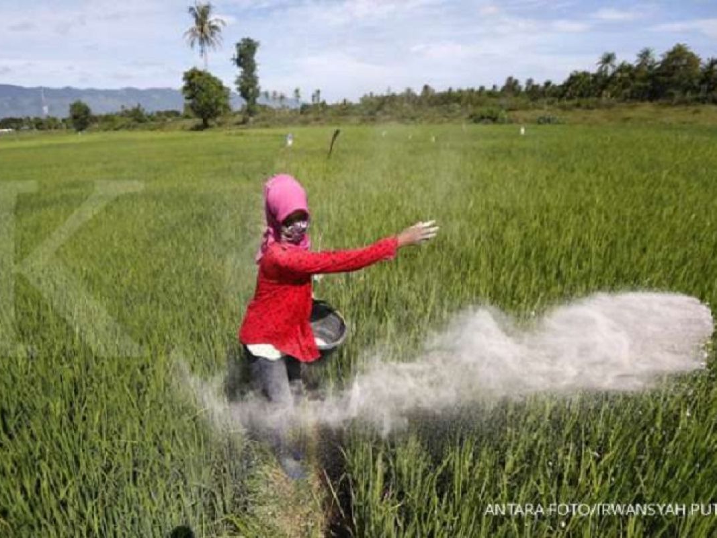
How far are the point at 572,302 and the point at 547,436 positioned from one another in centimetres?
126

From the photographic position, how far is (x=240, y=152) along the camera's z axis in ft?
51.3

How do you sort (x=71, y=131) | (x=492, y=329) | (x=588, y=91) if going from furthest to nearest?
(x=71, y=131)
(x=588, y=91)
(x=492, y=329)

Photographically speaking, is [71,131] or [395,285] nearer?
[395,285]

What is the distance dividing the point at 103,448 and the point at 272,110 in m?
55.1

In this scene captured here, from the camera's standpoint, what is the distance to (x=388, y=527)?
145 centimetres

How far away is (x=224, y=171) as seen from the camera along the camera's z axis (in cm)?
1079

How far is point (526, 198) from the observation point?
17.3 feet

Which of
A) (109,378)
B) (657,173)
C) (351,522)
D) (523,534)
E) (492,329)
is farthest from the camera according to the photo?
(657,173)

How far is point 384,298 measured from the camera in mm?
3024

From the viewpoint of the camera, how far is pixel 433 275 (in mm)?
3239

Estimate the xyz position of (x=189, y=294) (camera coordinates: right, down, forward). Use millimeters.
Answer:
(-1156, 171, 3225)

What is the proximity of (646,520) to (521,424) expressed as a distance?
468 mm

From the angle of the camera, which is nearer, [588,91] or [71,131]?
[588,91]

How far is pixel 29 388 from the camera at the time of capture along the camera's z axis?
2.11 metres

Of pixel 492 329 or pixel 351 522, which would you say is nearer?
pixel 351 522

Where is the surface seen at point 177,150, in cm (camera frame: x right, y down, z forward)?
(-689, -449, 1801)

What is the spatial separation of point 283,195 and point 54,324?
1901mm

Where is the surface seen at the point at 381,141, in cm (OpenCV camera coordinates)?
(81, -455, 1705)

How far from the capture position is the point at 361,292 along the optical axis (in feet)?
10.2

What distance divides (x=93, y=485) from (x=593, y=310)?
2567mm

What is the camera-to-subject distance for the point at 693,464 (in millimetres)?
1581

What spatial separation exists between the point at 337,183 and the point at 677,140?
10134 millimetres
